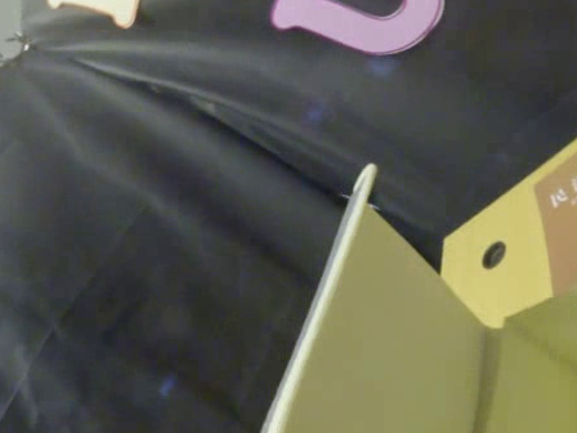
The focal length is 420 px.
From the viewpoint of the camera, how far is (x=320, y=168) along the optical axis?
3.448 feet

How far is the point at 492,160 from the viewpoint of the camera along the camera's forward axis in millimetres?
867

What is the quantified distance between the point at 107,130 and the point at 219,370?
0.706 m

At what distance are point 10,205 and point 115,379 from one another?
1.607 feet

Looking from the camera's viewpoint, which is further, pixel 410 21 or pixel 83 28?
pixel 83 28

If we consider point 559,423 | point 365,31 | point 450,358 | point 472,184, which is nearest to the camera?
point 450,358

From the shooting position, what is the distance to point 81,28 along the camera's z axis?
971 mm

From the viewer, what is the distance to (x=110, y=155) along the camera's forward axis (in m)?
0.932

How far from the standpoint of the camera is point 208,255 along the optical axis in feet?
2.845

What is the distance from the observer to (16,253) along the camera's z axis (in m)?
0.724

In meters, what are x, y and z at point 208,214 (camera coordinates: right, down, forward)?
(-0.176, -0.008, 0.928)

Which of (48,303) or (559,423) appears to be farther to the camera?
(48,303)

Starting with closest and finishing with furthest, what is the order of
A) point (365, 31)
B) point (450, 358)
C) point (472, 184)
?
point (450, 358)
point (365, 31)
point (472, 184)

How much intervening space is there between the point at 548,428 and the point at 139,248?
0.781 m

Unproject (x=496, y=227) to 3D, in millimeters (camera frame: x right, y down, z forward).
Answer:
(392, 5, 735)

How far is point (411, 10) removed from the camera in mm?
708

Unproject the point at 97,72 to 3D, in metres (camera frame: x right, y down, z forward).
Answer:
(-0.511, -0.493, 1.048)

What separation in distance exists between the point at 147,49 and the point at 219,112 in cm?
27.6

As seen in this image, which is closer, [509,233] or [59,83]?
[509,233]

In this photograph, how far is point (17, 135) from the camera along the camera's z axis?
2.888 feet

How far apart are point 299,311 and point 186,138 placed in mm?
538

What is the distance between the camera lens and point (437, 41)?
737 millimetres

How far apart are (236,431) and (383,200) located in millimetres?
719
